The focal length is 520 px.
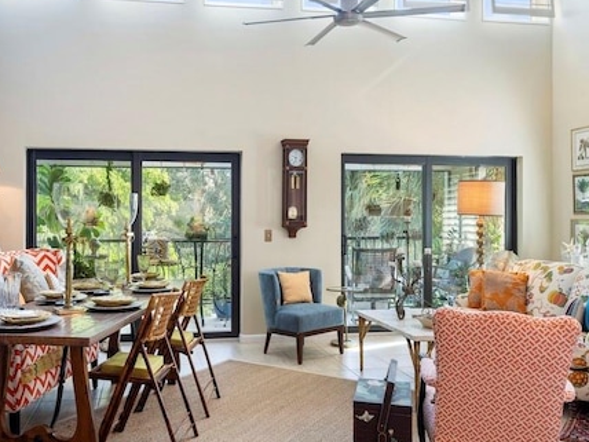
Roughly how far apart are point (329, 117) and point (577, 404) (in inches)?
137

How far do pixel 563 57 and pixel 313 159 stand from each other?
3.15 meters

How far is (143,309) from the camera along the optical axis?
113 inches

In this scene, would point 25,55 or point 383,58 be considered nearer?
point 25,55

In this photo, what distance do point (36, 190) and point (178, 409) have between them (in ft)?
9.80

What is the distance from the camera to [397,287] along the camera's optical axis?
5.76 metres

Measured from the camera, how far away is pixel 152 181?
5.45 m

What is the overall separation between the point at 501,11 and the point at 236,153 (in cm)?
356

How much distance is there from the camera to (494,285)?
5047 millimetres

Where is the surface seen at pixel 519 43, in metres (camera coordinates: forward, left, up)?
(6.39, -2.59, 2.07)

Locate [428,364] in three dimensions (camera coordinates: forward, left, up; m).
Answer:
(2.68, -0.66, -0.71)

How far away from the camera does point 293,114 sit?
5731 millimetres

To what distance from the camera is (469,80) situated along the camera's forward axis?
6.25 metres

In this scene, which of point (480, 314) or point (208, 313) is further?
point (208, 313)

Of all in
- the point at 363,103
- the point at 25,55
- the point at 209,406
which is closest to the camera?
the point at 209,406

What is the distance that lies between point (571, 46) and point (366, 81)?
92.6 inches

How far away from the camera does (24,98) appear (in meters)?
4.98

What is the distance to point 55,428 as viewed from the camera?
313cm

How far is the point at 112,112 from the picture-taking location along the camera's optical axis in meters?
5.21

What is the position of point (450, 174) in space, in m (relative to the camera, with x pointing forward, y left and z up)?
(6.32, -1.80, 0.55)

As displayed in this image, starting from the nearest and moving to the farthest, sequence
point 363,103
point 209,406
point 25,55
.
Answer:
point 209,406 < point 25,55 < point 363,103

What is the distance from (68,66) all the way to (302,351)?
3673mm
